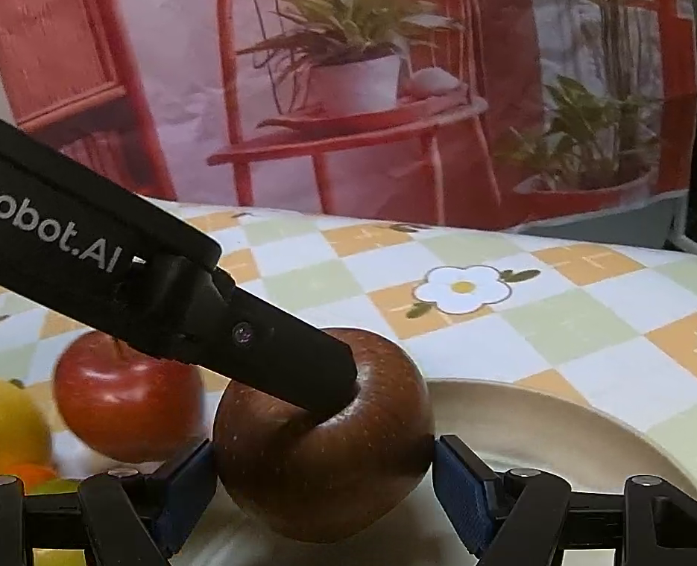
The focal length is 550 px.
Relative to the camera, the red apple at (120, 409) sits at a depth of 197 millimeters.
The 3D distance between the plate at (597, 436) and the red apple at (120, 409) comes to 175 millimeters.
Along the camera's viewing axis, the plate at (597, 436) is 171 millimeters out.
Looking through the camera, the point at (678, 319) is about 256 millimeters away.
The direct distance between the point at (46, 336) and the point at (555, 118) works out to 882 millimeters.
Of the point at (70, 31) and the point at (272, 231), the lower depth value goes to the point at (272, 231).
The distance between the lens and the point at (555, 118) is 920 millimeters.
